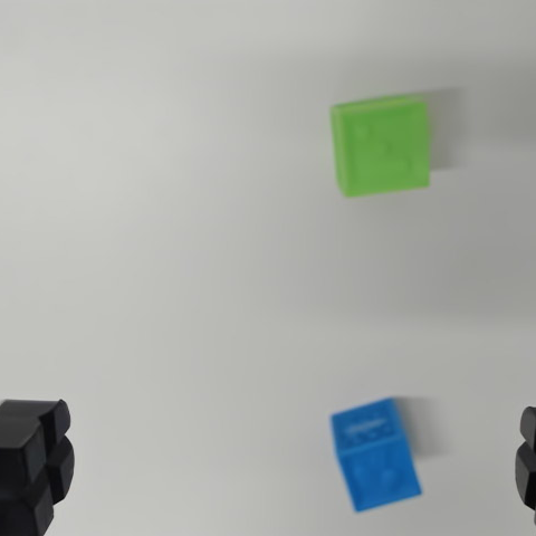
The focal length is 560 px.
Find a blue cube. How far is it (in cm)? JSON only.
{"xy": [373, 452], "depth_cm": 41.2}
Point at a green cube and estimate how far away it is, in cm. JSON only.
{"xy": [381, 134], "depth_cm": 34.9}
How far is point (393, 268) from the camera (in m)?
0.425
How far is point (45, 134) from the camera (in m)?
0.390
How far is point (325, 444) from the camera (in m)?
0.470
